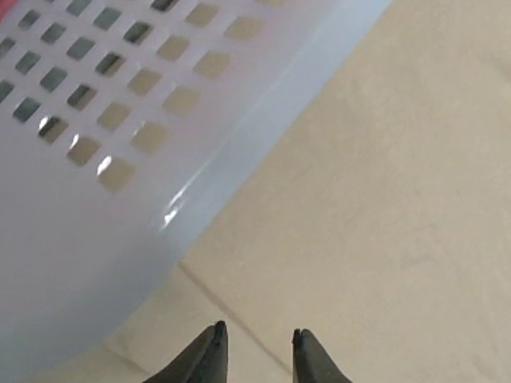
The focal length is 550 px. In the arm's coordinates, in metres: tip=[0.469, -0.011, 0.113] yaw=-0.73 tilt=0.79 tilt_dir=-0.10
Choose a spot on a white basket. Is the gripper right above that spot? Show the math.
White basket: pixel (9, 217)
Spot straight below the gripper: (113, 235)
Gap right in the image ≈ -0.051 m
Gap up in the image ≈ 0.040 m
Image right, in the arm's axes = (cos(yaw), sin(yaw)) = (cos(-0.73), sin(-0.73)) = (0.745, -0.667)
Image up, in the arm's axes = (-sin(yaw), cos(yaw)) = (0.667, 0.745)
Move = gap right · image right + gap up · image up = -0.051 · (0.745, -0.667) + 0.040 · (0.667, 0.745) = (-0.011, 0.064) m
Target = tip + move = (0.469, -0.011) + (-0.011, 0.064) = (0.458, 0.053) m
Distance to move = √((-0.011)² + 0.064²) = 0.065 m
Lined up (within 0.02 m)? 0.065 ≥ 0.02, so no
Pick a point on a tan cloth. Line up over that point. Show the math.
Tan cloth: pixel (400, 228)
Spot straight below the gripper: (113, 235)
Gap right in the image ≈ 0.172 m
Gap up in the image ≈ -0.036 m
Image right, in the arm's axes = (cos(yaw), sin(yaw)) = (cos(-0.73), sin(-0.73)) = (0.745, -0.667)
Image up, in the arm's axes = (-sin(yaw), cos(yaw)) = (0.667, 0.745)
Move = gap right · image right + gap up · image up = 0.172 · (0.745, -0.667) + (-0.036) · (0.667, 0.745) = (0.104, -0.142) m
Target = tip + move = (0.469, -0.011) + (0.104, -0.142) = (0.573, -0.153) m
Distance to move = √(0.104² + (-0.142)²) = 0.176 m
Lined up before the move (within 0.02 m)? 0.176 ≥ 0.02, so no
